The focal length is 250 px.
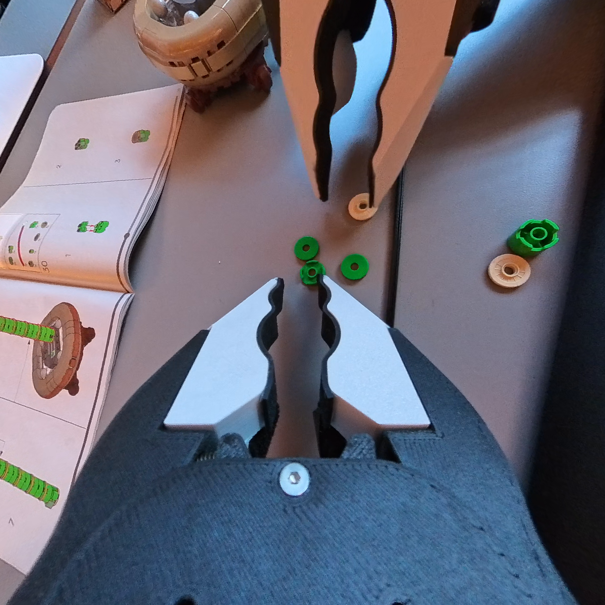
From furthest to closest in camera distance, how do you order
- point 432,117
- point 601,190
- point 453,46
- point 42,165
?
1. point 42,165
2. point 432,117
3. point 601,190
4. point 453,46

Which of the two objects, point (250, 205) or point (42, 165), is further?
point (42, 165)

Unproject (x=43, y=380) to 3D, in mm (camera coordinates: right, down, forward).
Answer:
(-200, 61, 197)

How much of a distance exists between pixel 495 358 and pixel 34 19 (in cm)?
62.7

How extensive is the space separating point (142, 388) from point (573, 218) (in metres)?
0.201

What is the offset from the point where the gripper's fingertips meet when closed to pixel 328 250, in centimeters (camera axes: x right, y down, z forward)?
(1.7, -1.8, 0.6)

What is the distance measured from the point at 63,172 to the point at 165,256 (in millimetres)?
164

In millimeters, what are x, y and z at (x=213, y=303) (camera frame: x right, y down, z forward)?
(-61, 1, 173)

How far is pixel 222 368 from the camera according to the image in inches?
3.11

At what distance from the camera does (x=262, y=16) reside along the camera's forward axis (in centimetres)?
15.9

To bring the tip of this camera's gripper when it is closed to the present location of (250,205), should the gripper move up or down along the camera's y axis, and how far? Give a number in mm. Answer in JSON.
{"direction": "up", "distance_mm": 55}

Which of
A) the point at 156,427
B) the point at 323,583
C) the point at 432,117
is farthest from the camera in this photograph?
the point at 432,117

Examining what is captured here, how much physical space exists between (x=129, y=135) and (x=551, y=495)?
36.7cm

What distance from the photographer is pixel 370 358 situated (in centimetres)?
8.2

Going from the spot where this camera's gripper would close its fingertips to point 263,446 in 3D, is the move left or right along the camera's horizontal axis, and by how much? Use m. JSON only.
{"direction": "left", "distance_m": 0.022}

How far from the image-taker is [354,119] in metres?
0.173

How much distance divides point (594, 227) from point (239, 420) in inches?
6.62

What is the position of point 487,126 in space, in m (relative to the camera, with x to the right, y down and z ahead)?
(0.108, -0.103, 0.148)

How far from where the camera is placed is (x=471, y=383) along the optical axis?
125mm

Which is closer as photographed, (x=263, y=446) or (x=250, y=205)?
(x=263, y=446)

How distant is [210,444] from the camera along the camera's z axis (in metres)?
0.063

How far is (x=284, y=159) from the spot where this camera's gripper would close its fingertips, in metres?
0.094

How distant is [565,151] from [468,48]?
9.1 centimetres

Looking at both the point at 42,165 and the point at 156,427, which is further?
the point at 42,165

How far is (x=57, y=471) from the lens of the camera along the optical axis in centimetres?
17.8

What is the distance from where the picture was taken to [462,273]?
0.446ft

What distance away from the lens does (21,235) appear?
21.6cm
